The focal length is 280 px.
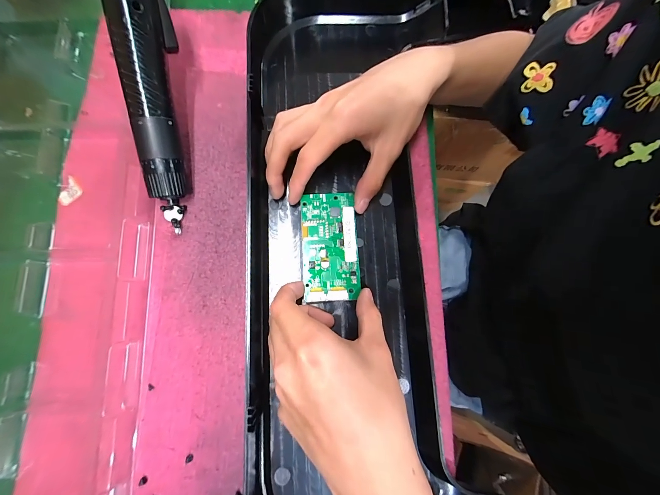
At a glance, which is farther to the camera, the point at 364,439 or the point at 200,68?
the point at 200,68

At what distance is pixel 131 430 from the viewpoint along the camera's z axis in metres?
0.218

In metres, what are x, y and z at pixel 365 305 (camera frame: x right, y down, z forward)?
(0.028, 0.045, 0.217)

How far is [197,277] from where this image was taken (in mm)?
243

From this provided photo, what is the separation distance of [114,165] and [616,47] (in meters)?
0.440

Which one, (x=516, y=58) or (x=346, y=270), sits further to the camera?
(x=516, y=58)

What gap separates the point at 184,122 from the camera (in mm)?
270

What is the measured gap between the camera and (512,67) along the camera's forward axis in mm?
285

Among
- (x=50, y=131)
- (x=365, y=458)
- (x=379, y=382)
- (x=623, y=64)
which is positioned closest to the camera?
(x=365, y=458)

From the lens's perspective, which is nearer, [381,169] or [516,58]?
[381,169]

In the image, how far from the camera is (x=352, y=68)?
282mm

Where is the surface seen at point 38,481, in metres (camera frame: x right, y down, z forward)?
(-0.219, 0.175, 0.209)

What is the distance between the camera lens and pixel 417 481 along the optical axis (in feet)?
0.469

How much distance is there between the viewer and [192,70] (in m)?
0.280

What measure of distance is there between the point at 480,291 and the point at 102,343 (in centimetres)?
43.1

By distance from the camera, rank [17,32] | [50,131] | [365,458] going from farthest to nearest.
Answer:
[17,32], [50,131], [365,458]

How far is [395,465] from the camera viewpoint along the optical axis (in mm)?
145

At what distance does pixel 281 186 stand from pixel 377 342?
0.489 feet

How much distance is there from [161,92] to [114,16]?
0.173ft

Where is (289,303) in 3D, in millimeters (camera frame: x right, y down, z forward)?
(-28, 38, 192)

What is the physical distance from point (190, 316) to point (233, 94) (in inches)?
8.50

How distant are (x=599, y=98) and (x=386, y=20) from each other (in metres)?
0.209

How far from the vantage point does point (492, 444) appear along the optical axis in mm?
702
